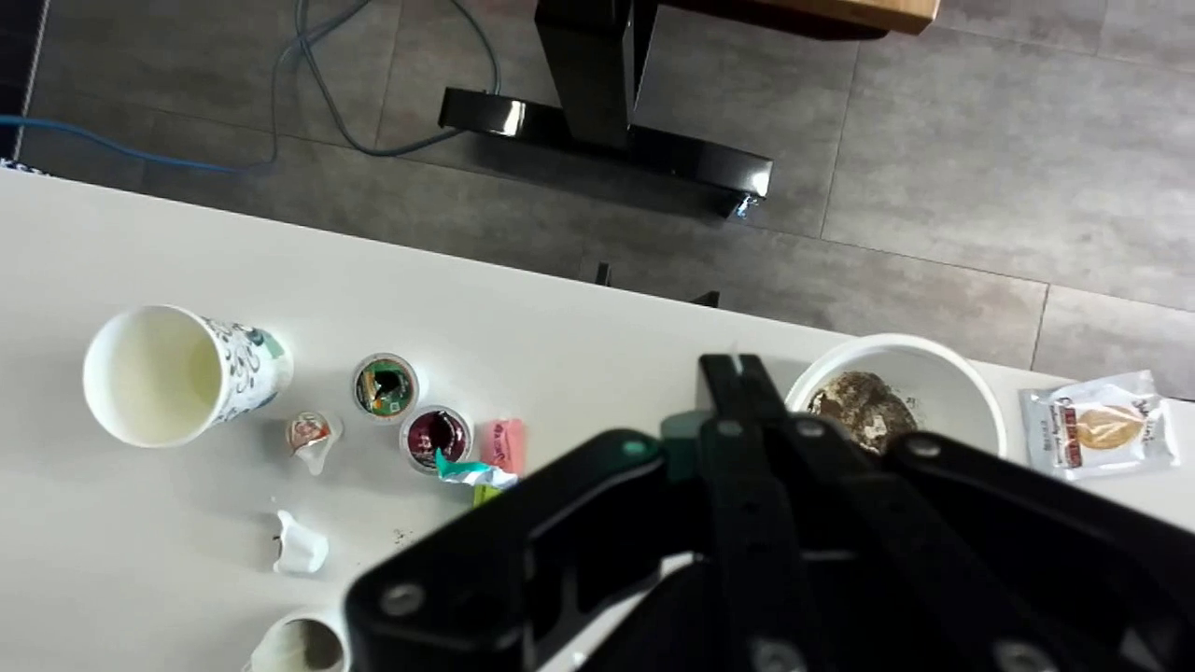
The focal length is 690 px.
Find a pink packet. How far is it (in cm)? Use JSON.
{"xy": [504, 437], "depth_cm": 51.0}
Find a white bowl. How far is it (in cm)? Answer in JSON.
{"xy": [922, 370], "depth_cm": 48.0}
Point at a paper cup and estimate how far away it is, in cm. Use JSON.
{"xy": [184, 370], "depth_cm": 48.9}
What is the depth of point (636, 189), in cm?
138.5
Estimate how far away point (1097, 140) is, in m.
1.343
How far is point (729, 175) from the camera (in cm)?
124.1
